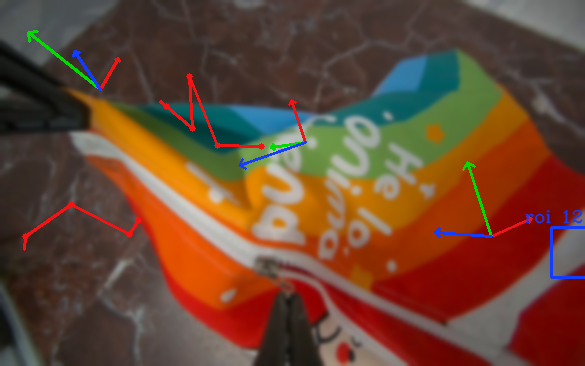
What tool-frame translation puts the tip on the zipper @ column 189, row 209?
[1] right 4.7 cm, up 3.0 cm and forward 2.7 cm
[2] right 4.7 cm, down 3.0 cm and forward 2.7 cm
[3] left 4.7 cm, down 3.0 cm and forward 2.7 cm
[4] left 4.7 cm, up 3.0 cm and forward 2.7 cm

[4]

